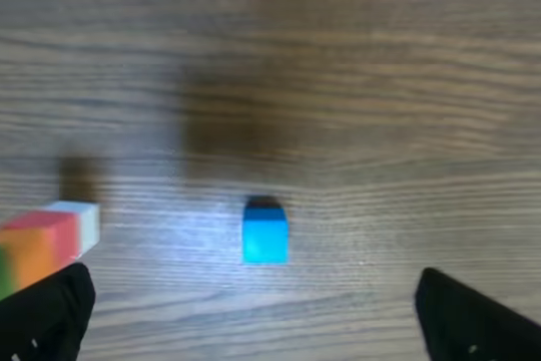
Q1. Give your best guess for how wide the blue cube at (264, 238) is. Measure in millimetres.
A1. 25 millimetres

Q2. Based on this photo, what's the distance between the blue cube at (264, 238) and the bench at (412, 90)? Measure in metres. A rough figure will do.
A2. 0.13 metres

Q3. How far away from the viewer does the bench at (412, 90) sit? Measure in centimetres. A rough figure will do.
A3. 20 centimetres

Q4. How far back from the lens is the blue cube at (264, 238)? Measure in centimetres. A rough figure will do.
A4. 19 centimetres

